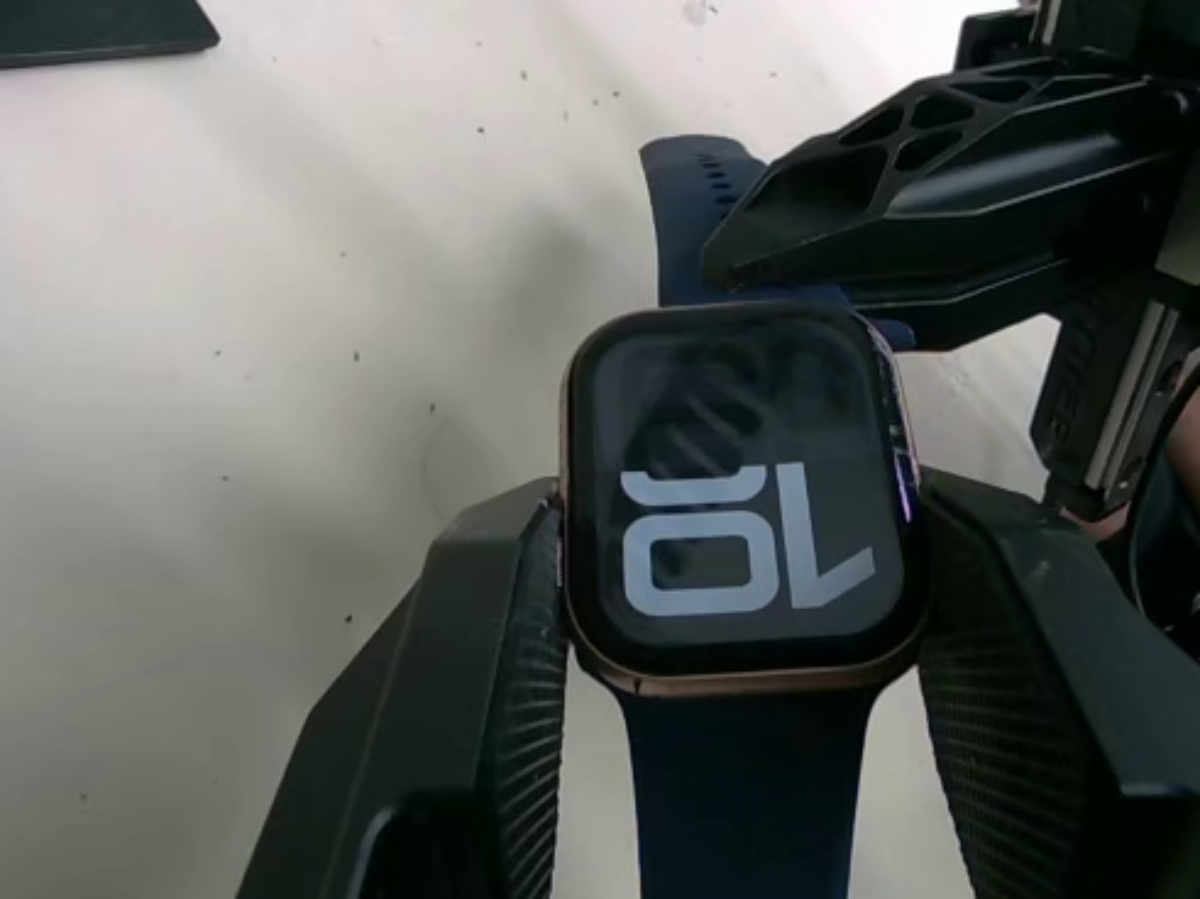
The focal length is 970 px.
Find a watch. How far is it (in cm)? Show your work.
Pixel: (744, 567)
Endpoints: (578, 654), (912, 654)
Apparent size = 912 − 578 = 334 px
Actual size ≈ 3.0 cm
Depth = focal length × actual size / apparent size = 970 × 3.0 / 334 = 8.7 cm
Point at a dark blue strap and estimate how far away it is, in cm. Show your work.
Pixel: (749, 778)
Endpoints: (639, 850), (849, 850)
Apparent size = 849 − 639 = 210 px
Actual size ≈ 2.1 cm
Depth = focal length × actual size / apparent size = 970 × 2.1 / 210 = 9.7 cm
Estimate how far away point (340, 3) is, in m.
0.20
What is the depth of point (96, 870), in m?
0.12
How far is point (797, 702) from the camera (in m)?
0.09
